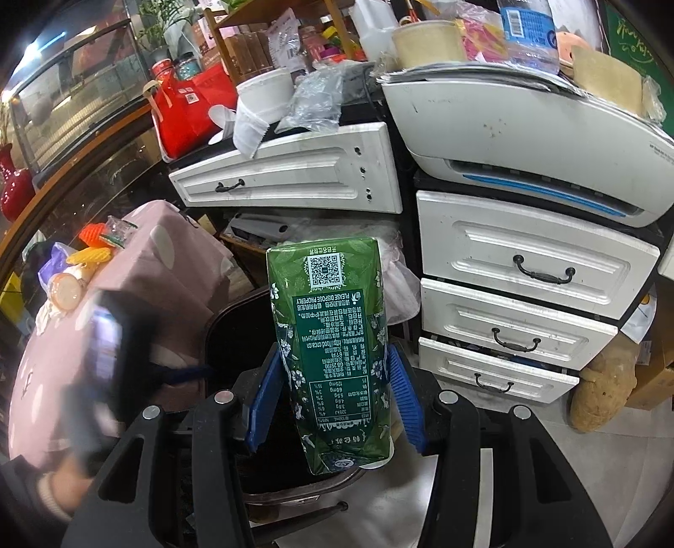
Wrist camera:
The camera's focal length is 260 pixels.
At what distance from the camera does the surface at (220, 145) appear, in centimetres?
approximately 48.5 centimetres
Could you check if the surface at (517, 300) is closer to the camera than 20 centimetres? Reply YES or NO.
NO
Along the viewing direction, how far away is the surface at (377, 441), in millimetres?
approximately 104 millimetres
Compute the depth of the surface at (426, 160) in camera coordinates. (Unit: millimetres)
approximately 292 millimetres
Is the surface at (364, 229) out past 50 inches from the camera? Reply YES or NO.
NO
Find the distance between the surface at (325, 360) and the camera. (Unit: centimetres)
approximately 9.9 centimetres
